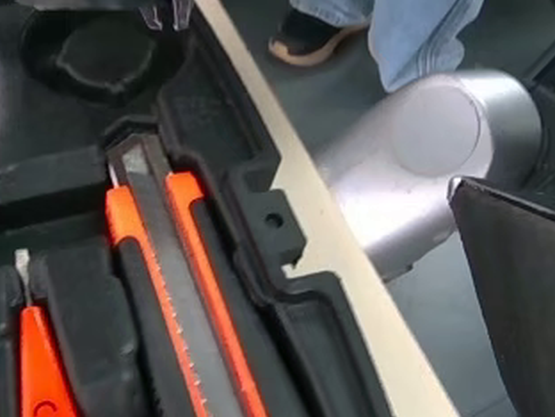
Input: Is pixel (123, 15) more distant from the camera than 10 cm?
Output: Yes.
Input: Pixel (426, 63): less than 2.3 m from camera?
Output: Yes.
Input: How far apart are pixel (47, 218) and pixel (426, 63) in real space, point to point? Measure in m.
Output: Looks like 0.891 m.
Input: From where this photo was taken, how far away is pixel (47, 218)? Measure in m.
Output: 0.208 m, roughly.
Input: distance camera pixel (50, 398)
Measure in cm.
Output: 16.9 cm or so.
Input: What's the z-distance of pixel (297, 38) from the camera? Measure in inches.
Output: The camera is 46.0 in from pixel (297, 38).
